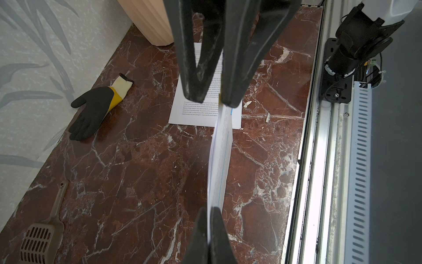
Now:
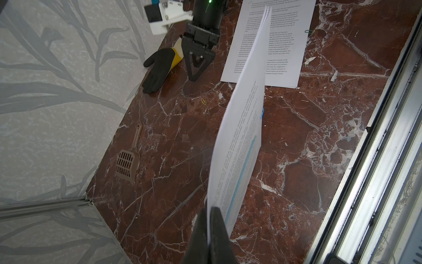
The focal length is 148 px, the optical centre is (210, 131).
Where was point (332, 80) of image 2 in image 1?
[267, 121]
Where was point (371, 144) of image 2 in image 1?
[303, 175]
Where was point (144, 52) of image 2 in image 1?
[72, 90]
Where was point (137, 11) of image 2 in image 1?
[61, 45]
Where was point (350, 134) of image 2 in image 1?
[287, 168]
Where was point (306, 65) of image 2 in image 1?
[245, 107]
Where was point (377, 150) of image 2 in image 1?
[308, 179]
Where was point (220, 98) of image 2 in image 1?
[170, 141]
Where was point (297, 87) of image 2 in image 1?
[241, 128]
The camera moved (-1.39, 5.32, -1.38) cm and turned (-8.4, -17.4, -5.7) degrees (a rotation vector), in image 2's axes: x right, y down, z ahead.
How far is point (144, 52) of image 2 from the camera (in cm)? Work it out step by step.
Match in image 1: (72, 90)
Lens distortion: small, but non-square pixels can throw off triangulation
Depth by eye ≈ 61.4 cm
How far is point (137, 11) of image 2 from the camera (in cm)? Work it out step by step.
Match in image 1: (61, 45)
Lens distortion: small, but non-square pixels can throw off triangulation
Depth by eye ≈ 54.2 cm
